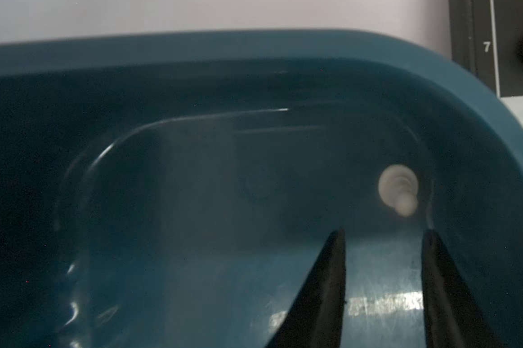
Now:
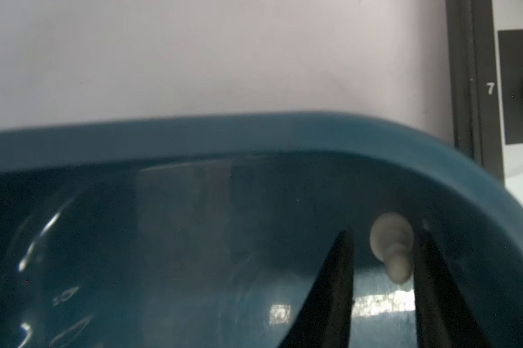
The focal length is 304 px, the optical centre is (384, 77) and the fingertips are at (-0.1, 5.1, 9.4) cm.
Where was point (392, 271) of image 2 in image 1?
[400, 207]
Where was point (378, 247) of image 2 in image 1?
[386, 191]
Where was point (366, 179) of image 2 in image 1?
[373, 132]
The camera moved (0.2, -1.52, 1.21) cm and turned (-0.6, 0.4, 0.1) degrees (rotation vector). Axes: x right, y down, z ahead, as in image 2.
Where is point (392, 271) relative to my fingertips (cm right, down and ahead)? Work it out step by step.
Match in image 1: (400, 207)
Lens distortion: small
Corrected for the turn = (400, 207) rotated by (0.6, -0.4, -0.1) degrees = (398, 203)
Parallax in y = 203 - 271 = -68 px
Pixels from centre = 203 - 77 = 126 px
Depth = (focal length * move down - pixels from centre * move ahead) / parallax = (304 * (-1.52) - 126 * 1.21) / (-68) = (-462.08 - 152.46) / (-68) = -614.54 / (-68) = 9.0 cm
Right of the camera: about 0.2 cm
Down from the camera: about 5.4 cm
Offset = (right, down, depth) - fingertips = (0.2, 5.4, 9.0) - (-0.1, 5.1, 9.4) = (0.3, 0.3, -0.4) cm
Between the fingers? yes
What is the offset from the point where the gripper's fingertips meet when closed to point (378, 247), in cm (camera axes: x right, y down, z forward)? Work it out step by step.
Match in image 1: (386, 191)
Lens distortion: small
Corrected for the turn = (386, 191) rotated by (0.6, -0.4, -0.1) degrees = (384, 187)
Parallax in y = 187 - 247 = -60 px
Pixels from centre = 187 - 77 = 110 px
Depth = (focal length * move down - pixels from centre * move ahead) / parallax = (304 * (-1.52) - 110 * 1.21) / (-60) = (-462.08 - 133.1) / (-60) = -595.18 / (-60) = 9.9 cm
Right of the camera: about -0.2 cm
Down from the camera: about 5.2 cm
Offset = (right, down, depth) - fingertips = (-0.2, 5.2, 9.9) - (-0.1, 5.1, 9.4) = (-0.1, 0.1, 0.5) cm
Between the fingers? yes
